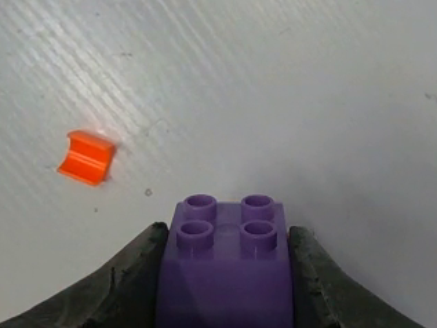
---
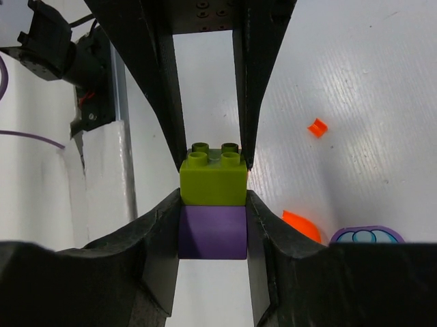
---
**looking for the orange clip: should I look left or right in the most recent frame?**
Right

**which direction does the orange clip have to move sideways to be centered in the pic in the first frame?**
Right

